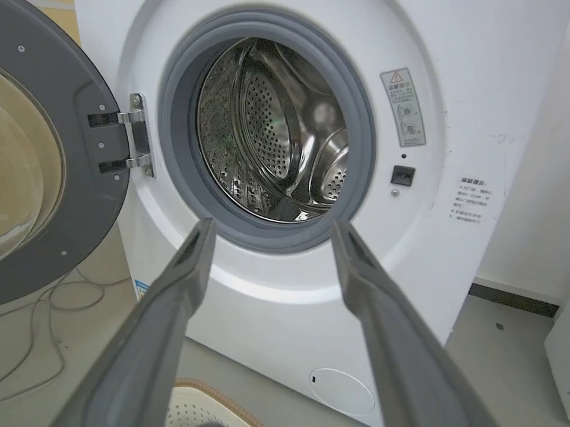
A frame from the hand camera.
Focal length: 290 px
Prompt: Work out how much farther the surface at (37,370) lies from the camera than the surface at (41,181) does.
A. 0.216 m
B. 0.100 m
C. 0.466 m
Response: A.

